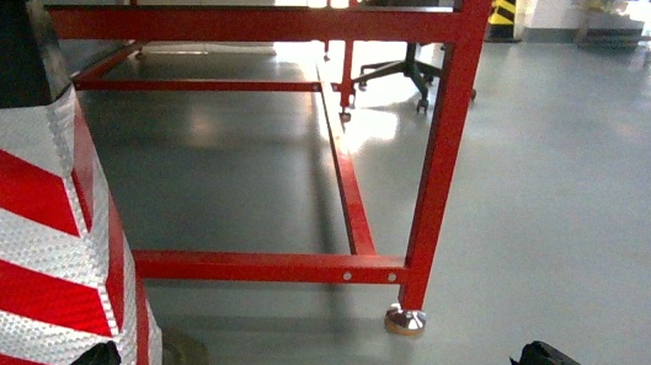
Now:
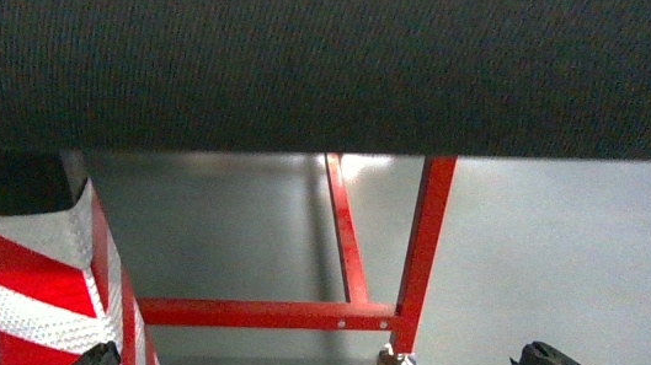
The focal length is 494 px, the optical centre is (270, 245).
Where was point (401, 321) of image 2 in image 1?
[411, 273]
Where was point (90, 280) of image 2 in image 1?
[71, 191]
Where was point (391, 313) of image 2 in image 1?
[401, 265]
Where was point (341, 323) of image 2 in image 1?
[346, 276]
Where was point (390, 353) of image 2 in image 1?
[399, 311]
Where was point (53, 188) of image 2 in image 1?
[29, 76]
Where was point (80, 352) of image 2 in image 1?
[61, 275]
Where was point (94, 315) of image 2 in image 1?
[76, 232]
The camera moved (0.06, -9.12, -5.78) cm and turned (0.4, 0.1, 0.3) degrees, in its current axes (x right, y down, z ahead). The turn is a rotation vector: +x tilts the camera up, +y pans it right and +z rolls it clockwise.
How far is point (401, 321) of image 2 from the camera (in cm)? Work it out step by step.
Same point in image 1: (411, 273)
Lens distortion: small
With the camera's turn undone = (411, 273) rotated by (-0.4, -0.1, -0.3) degrees = (410, 276)
Parallax in y = 276 - 321 = -45 px
Pixels from centre = 276 - 245 = 31 px
Depth = (focal length × move down - pixels from centre × move ahead) / parallax = (494 × (-9.12) - 31 × (-5.78)) / (-45) = (-4505.28 - (-179.18)) / (-45) = -4326.1 / (-45) = 96.1 cm
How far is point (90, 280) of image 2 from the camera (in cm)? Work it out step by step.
Same point in image 1: (71, 191)
Lens distortion: small
With the camera's turn undone = (71, 191) rotated by (-0.4, -0.1, -0.3) degrees = (70, 195)
Parallax in y = 195 - 280 = -85 px
Pixels from centre = 195 - 245 = -50 px
Depth = (focal length × move down - pixels from centre × move ahead) / parallax = (494 × (-9.12) - (-50) × (-5.78)) / (-85) = (-4505.28 - 289) / (-85) = -4794.28 / (-85) = 56.4 cm
